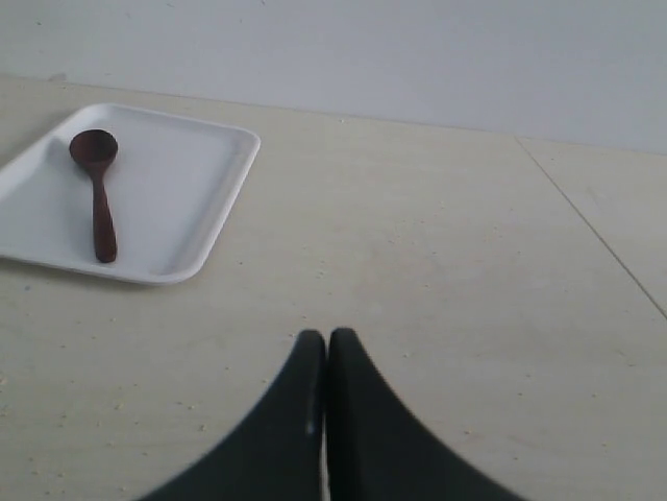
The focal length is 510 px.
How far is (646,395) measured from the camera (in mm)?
369

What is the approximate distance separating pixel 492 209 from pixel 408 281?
176mm

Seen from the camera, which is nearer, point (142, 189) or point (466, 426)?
point (466, 426)

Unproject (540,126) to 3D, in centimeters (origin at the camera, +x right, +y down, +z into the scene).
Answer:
(29.2, -14.5, 72.3)

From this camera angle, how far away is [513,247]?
0.50 m

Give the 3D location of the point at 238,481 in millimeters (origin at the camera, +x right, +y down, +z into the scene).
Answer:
(-11, 30, 62)

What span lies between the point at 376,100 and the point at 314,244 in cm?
30.6

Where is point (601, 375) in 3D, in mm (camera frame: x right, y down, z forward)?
(197, 105, 378)

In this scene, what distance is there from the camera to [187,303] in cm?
36.9

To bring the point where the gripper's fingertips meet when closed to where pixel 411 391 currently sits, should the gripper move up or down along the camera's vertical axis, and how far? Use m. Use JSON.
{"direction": "down", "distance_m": 0.073}

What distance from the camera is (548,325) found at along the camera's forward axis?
0.41 m

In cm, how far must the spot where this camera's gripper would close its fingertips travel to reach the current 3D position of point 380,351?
24.9

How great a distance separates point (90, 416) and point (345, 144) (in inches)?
16.64

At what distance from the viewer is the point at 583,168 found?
680 millimetres

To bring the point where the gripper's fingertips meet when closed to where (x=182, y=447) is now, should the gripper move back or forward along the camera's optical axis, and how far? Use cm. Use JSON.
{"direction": "forward", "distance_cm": 16.2}

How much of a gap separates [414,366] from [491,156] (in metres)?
0.39

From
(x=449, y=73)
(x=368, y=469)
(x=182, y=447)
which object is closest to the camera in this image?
(x=368, y=469)

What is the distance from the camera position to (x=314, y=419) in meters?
0.08

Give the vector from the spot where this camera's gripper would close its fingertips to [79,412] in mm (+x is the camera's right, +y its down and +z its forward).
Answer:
(-140, 70, 170)

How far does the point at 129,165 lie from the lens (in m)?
0.50

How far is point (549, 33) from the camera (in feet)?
2.07

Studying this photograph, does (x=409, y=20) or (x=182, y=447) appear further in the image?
(x=409, y=20)

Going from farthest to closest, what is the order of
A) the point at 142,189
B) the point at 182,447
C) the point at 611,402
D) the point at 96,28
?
the point at 96,28 → the point at 142,189 → the point at 611,402 → the point at 182,447

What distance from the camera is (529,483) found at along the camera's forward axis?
0.30 metres

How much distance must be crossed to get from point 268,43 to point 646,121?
0.53m

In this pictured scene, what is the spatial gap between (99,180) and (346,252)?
0.745 feet
